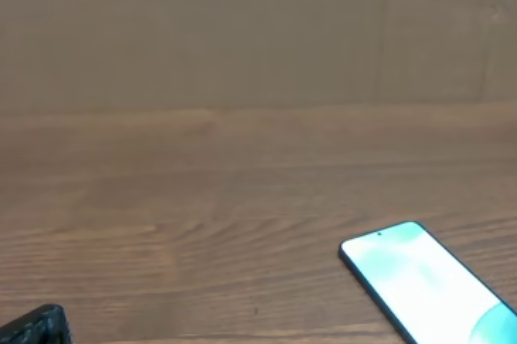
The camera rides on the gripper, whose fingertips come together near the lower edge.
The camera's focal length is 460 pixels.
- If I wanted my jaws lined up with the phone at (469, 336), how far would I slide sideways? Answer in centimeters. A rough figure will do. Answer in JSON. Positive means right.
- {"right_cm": 11}
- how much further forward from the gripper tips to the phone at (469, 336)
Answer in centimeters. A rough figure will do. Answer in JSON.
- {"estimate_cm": 14}
